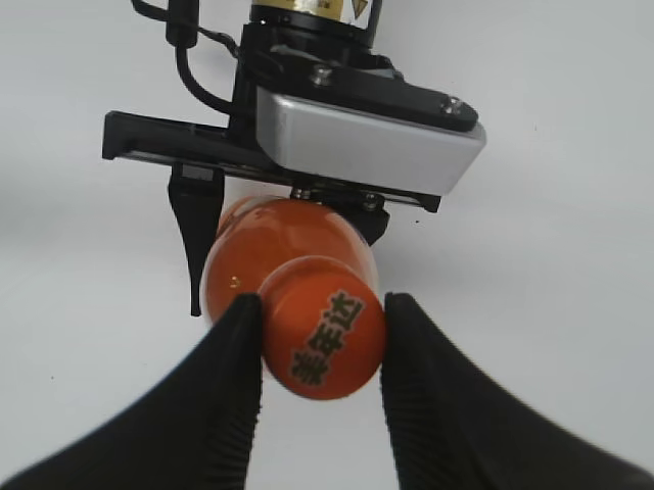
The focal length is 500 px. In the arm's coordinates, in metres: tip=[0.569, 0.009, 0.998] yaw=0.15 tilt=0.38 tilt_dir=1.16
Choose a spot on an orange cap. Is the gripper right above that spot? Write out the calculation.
Orange cap: at (323, 316)
Spot straight below the gripper: (324, 332)
Error right in the image ~ -0.003 m
Error up in the image ~ 0.008 m
Image right, in the arm's axes = (cos(yaw), sin(yaw)) = (cos(0.15), sin(0.15)) = (0.989, 0.149)
Image up, in the arm's axes = (-sin(yaw), cos(yaw)) = (-0.149, 0.989)
Move = error right * image right + error up * image up = -0.003 * (0.989, 0.149) + 0.008 * (-0.149, 0.989) = (-0.004, 0.007) m
Goal = tip + move = (0.569, 0.009) + (-0.004, 0.007) = (0.565, 0.016) m
Length of the move = sqrt((-0.004)**2 + 0.007**2) = 0.008 m
Lined up (within 0.02 m)? 0.008 < 0.02, so yes
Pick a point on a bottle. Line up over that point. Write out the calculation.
Bottle: at (289, 250)
Spot straight below the gripper: (324, 332)
Error right in the image ~ -0.004 m
Error up in the image ~ 0.016 m
Image right, in the arm's axes = (cos(yaw), sin(yaw)) = (cos(0.15), sin(0.15)) = (0.989, 0.149)
Image up, in the arm's axes = (-sin(yaw), cos(yaw)) = (-0.149, 0.989)
Move = error right * image right + error up * image up = -0.004 * (0.989, 0.149) + 0.016 * (-0.149, 0.989) = (-0.006, 0.015) m
Goal = tip + move = (0.569, 0.009) + (-0.006, 0.015) = (0.563, 0.024) m
Length of the move = sqrt((-0.006)**2 + 0.015**2) = 0.016 m
Lined up before the move (within 0.02 m)? 0.016 < 0.02, so yes
